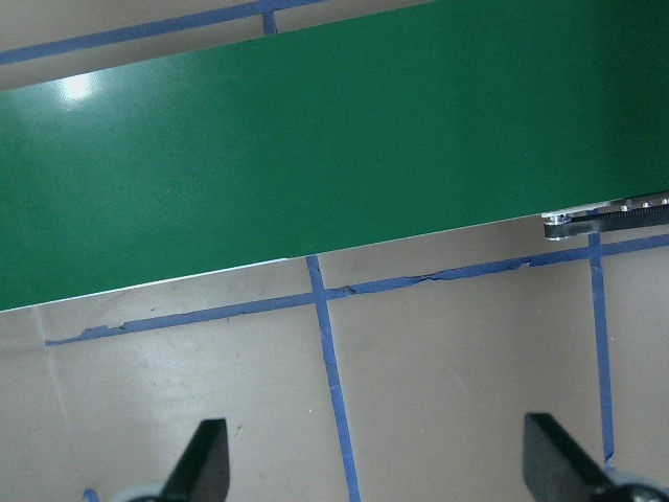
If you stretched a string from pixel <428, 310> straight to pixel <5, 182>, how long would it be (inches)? 13.3 in
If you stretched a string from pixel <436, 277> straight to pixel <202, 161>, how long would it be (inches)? 8.4 in
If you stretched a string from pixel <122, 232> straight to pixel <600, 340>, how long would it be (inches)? 15.8 in
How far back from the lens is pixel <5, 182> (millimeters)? 339 mm
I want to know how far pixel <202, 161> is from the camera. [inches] 13.1 in
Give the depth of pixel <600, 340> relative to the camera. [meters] 0.427 m
